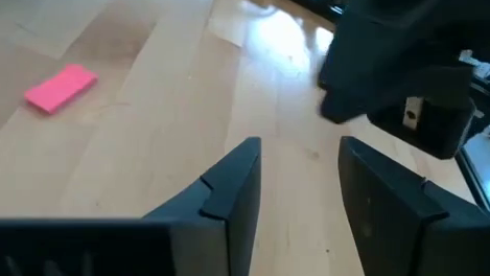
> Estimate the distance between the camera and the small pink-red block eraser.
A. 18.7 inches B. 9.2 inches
B
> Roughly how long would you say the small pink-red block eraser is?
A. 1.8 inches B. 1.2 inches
A
